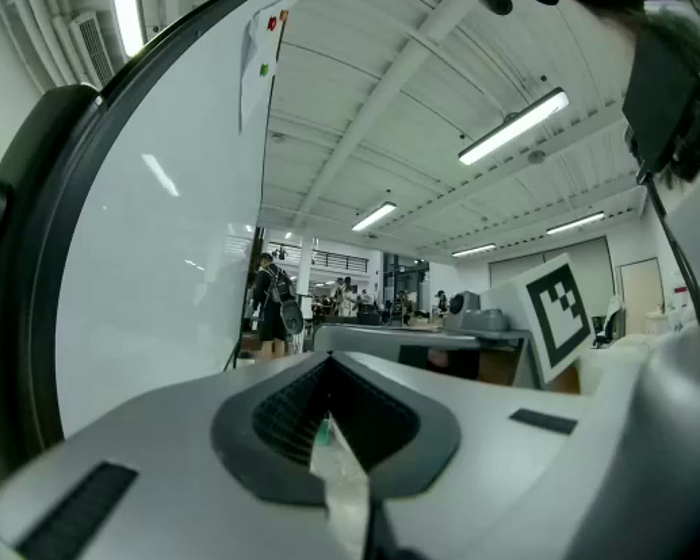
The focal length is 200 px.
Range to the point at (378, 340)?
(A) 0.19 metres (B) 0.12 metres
(B)
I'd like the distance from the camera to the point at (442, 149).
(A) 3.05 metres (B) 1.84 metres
(B)
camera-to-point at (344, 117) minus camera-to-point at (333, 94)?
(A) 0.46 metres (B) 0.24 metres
(B)
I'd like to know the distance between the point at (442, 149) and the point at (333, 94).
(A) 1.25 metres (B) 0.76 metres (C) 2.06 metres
(A)
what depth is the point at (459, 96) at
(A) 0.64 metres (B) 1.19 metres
(B)
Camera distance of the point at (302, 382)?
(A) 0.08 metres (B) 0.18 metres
(A)
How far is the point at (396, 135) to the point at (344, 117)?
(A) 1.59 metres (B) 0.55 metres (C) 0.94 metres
(B)
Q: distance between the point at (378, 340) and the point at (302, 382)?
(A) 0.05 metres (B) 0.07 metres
(A)
